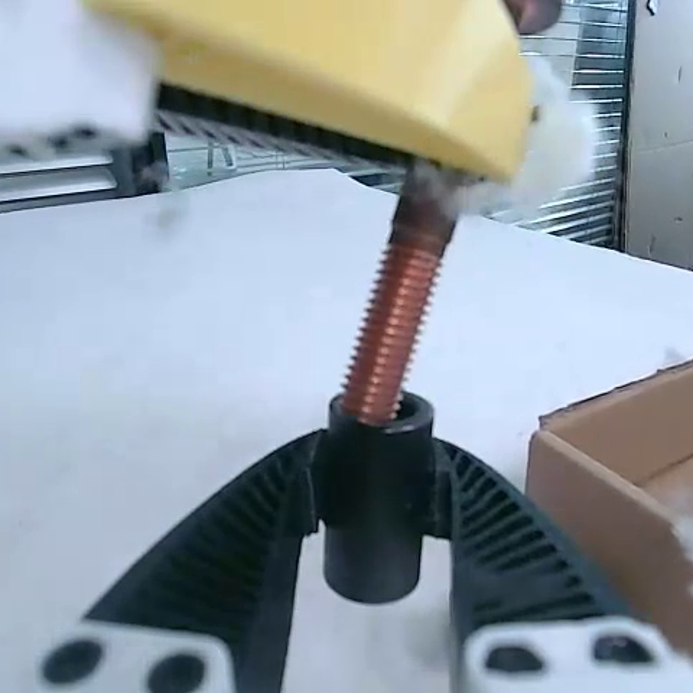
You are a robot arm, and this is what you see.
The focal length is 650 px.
(1) How long would the copper bolt near (423, 227) be if I held it up to a ruler? Reply in plain English.
Solution: Probably 3.7 centimeters.
